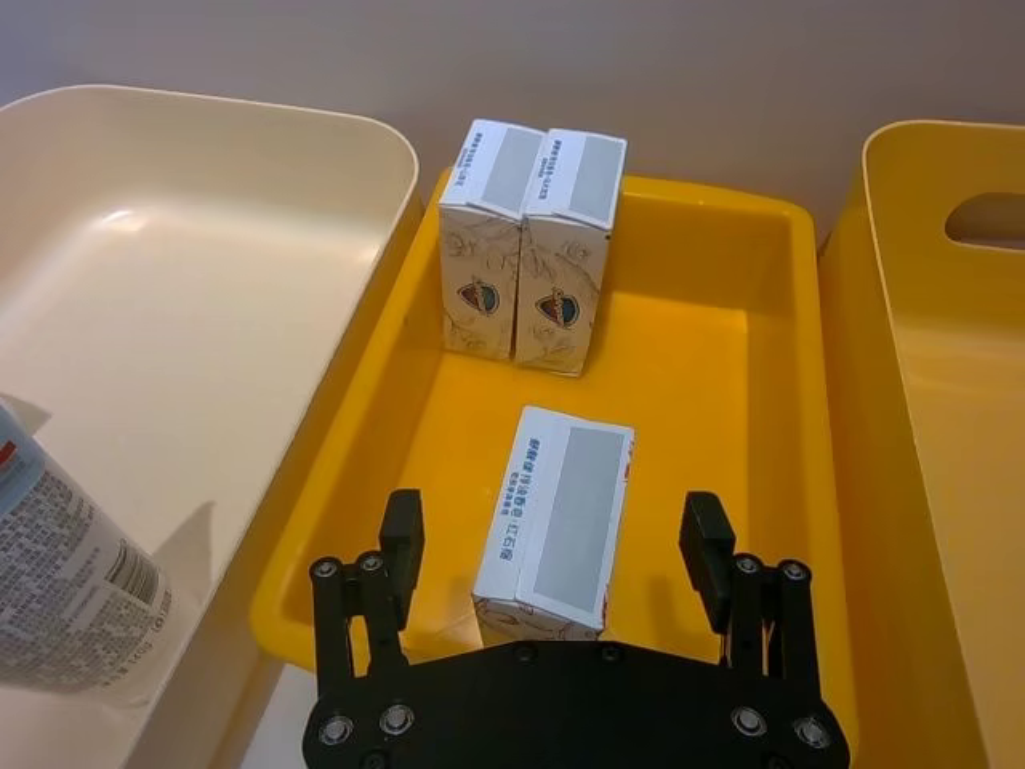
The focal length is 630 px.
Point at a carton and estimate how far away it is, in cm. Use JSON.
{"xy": [574, 185], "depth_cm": 25.5}
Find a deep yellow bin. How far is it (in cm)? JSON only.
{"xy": [707, 351], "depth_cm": 33.6}
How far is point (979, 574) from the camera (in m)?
0.272
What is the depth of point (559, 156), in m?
0.267
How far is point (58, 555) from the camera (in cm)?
18.1
